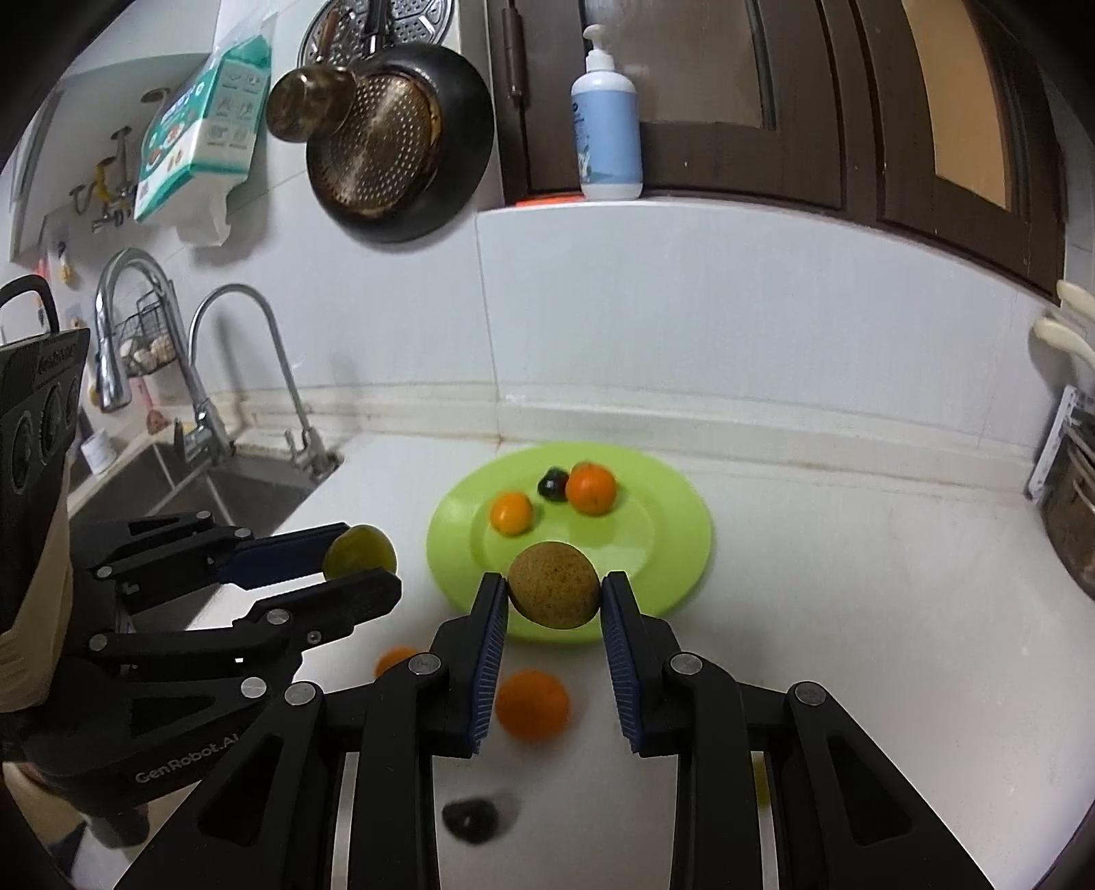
Prompt: Which direction, left or right, would you tug the sink at (226,490) to get it nearer the middle of the image?
Response: Right

Prompt: If a waterline drawn on the image rose steadily from its bottom edge, which of the dark fruit at (471,819) or the tan round fruit at (555,584) would it reach last?
Response: The tan round fruit

Prompt: If this image were projected onto a see-through screen, is the sink at (226,490) on the right or left for viewers on the projector's side?
Response: Left

